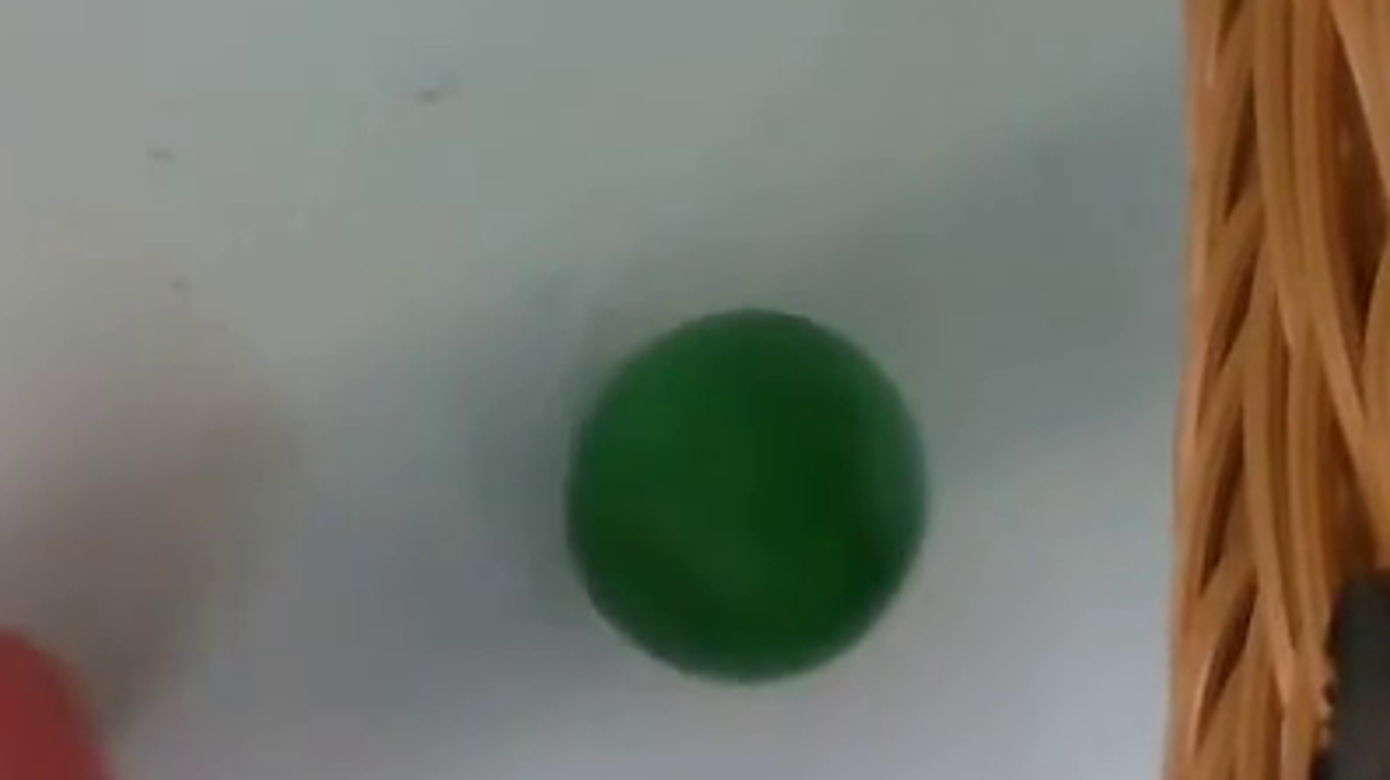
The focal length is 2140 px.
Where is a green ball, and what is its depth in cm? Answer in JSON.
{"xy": [751, 466], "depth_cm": 24.5}
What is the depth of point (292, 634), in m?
0.26
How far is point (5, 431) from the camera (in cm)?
24.8
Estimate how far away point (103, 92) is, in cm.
25.0
